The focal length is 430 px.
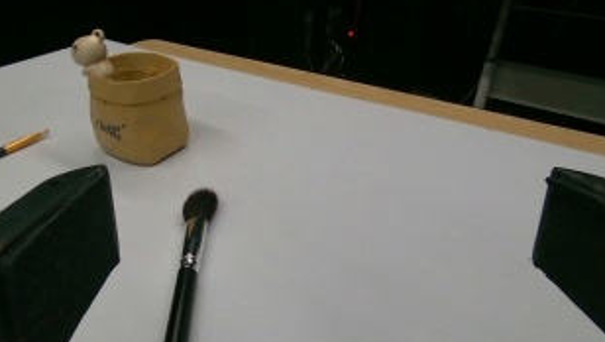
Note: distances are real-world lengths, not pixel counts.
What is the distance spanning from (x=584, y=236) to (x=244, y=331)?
0.596ft

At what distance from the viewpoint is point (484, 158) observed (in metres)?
0.379

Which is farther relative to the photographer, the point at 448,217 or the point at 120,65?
the point at 120,65

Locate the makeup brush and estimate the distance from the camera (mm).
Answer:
(187,289), 231 mm

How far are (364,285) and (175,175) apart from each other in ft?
0.594

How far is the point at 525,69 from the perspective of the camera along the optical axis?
155.6 cm

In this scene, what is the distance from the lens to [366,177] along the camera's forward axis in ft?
1.149

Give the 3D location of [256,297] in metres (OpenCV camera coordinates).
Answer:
(-0.026, 0.072, 0.242)

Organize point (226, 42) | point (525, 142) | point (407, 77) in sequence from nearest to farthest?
1. point (525, 142)
2. point (226, 42)
3. point (407, 77)

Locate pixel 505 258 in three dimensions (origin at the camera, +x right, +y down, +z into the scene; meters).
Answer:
(0.127, 0.055, 0.272)

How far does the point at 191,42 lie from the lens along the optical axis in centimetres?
158.8

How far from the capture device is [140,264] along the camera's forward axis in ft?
0.858

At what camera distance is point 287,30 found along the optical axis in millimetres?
1608

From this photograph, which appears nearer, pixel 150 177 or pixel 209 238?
pixel 209 238

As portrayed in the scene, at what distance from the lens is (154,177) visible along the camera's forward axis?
0.343 m

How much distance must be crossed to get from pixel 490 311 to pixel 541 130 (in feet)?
0.972

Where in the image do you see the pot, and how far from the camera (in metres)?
(136, 105), 0.328 metres

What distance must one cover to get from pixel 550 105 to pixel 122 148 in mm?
1613

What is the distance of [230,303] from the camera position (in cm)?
23.8
